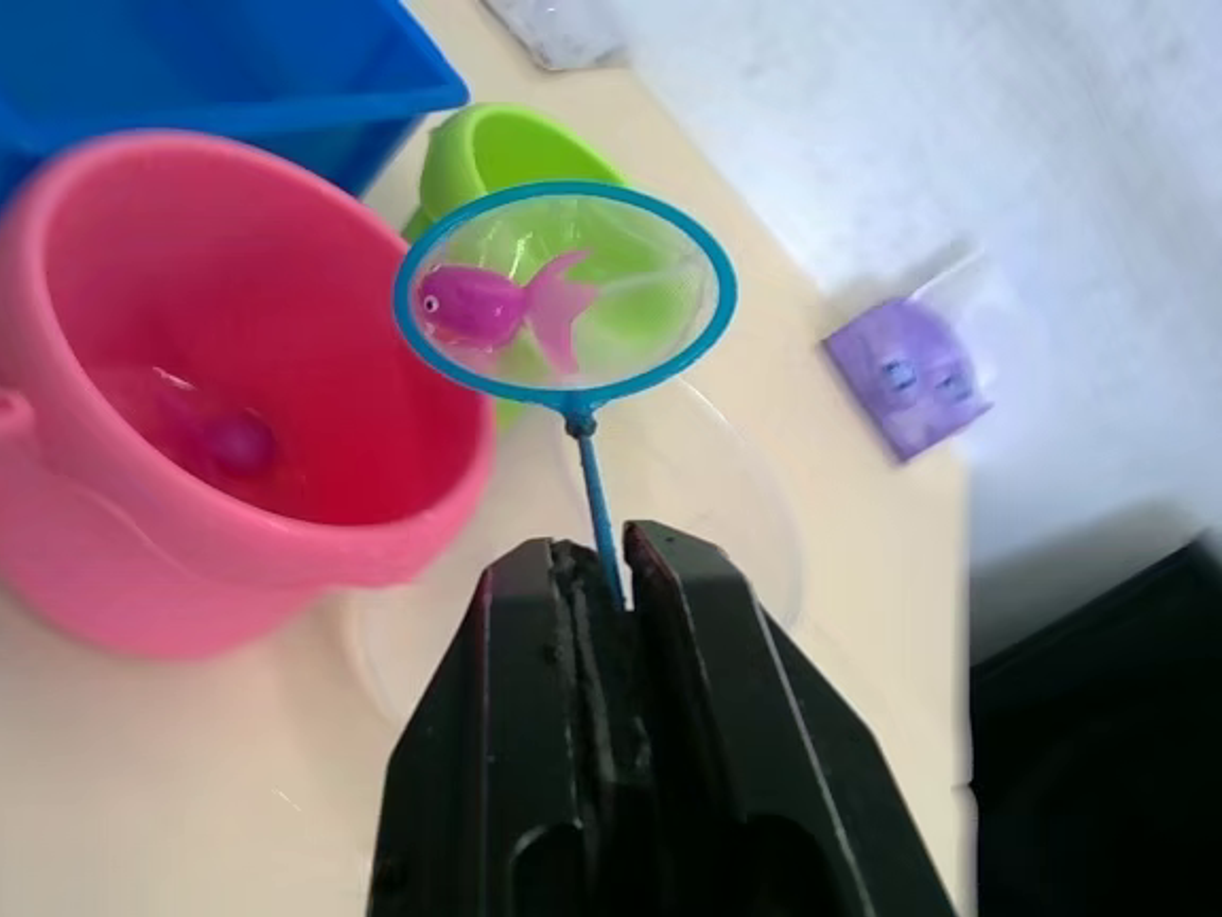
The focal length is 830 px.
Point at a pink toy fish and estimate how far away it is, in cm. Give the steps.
Position in the image: (474, 308)
Opposite edges: (428, 274), (580, 313)
Size in the image = √((580 − 428)² + (313 − 274)²) = 157 px
Actual size ≈ 3.6 cm
Depth = focal length × actual size / size in the image = 830 × 3.6 / 157 = 19.0 cm
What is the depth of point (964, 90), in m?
0.68
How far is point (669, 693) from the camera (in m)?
0.07
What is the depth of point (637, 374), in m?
0.17
